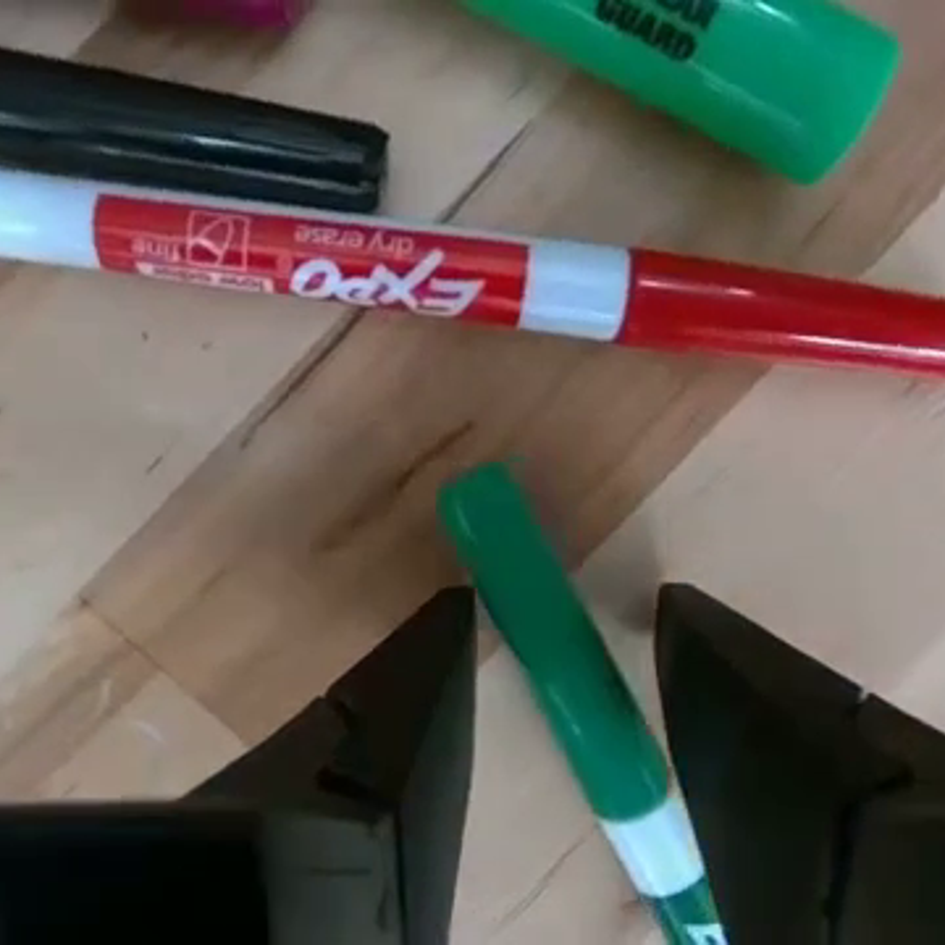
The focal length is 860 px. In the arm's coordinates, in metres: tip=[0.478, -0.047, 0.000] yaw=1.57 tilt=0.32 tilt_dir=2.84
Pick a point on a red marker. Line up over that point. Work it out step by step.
Red marker: at (423, 276)
Where the gripper would land: (576, 619)
Gap right in the picture ~ -0.020 m
Gap up in the picture ~ 0.042 m
Picture right, in the arm's axes = (cos(yaw), sin(yaw)) = (cos(1.57), sin(1.57)) = (0.001, 1.000)
Picture up, in the arm's axes = (-sin(yaw), cos(yaw)) = (-1.000, 0.001)
Move = gap right * picture right + gap up * picture up = -0.020 * (0.001, 1.000) + 0.042 * (-1.000, 0.001) = (-0.042, -0.020) m
Goal = tip + move = (0.478, -0.047) + (-0.042, -0.020) = (0.436, -0.067) m
Length of the move = sqrt((-0.042)**2 + (-0.020)**2) = 0.047 m
Lined up before the move (within 0.02 m)? 0.047 >= 0.02, so no
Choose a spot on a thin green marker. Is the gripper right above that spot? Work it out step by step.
Thin green marker: at (542, 631)
Where the gripper would land: (576, 619)
Gap right in the picture ~ -0.005 m
Gap up in the picture ~ 0.000 m
Picture right, in the arm's axes = (cos(yaw), sin(yaw)) = (cos(1.57), sin(1.57)) = (0.001, 1.000)
Picture up, in the arm's axes = (-sin(yaw), cos(yaw)) = (-1.000, 0.001)
Move = gap right * picture right + gap up * picture up = -0.005 * (0.001, 1.000) + 0.000 * (-1.000, 0.001) = (0.000, -0.005) m
Goal = tip + move = (0.478, -0.047) + (0.000, -0.005) = (0.478, -0.052) m
Length of the move = sqrt(0.000**2 + (-0.005)**2) = 0.005 m
Lined up (within 0.02 m)? 0.005 < 0.02, so yes
